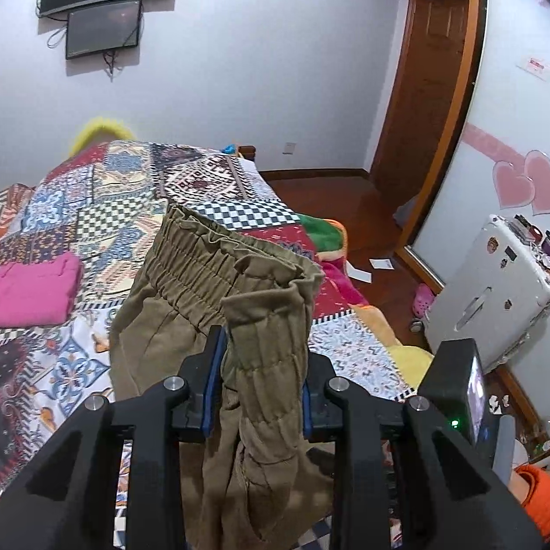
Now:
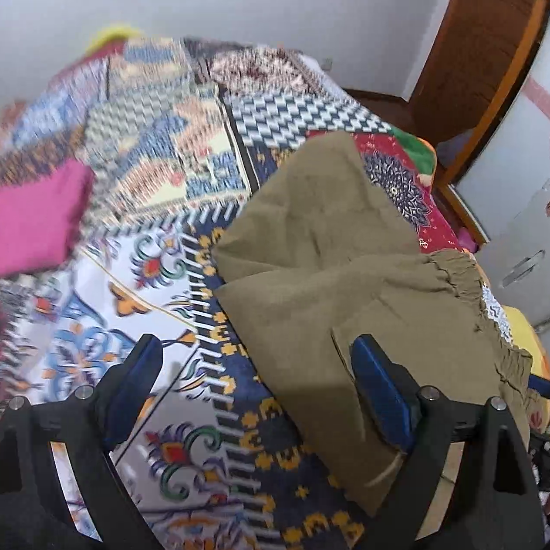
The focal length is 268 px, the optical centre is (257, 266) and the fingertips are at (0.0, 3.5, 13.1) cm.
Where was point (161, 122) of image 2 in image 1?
[126, 231]
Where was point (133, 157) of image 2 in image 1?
[108, 257]
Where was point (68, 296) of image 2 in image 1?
[67, 339]
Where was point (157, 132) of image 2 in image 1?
[123, 239]
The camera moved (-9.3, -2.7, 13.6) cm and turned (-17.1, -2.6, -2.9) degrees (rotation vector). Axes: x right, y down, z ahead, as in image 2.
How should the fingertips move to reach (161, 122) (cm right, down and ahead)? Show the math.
Same point in image 1: (126, 231)
Lens distortion: too large to triangulate
Depth ≈ 25.6 cm
Right of the camera ≈ -10.8 cm
Down from the camera ≈ -16.1 cm
Offset = (right, down, depth) − fingertips = (-10.8, -16.1, 25.6) − (0.0, 3.5, 13.1) = (-10.8, -19.6, 12.5) cm
Would closing now pinch that exact spot? no
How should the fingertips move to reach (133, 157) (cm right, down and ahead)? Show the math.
Same point in image 1: (108, 257)
Lens distortion: too large to triangulate
Depth ≈ 23.1 cm
Right of the camera ≈ -12.4 cm
Down from the camera ≈ -10.8 cm
Offset = (right, down, depth) − fingertips = (-12.4, -10.8, 23.1) − (0.0, 3.5, 13.1) = (-12.4, -14.3, 10.0) cm
Would closing now pinch that exact spot? no
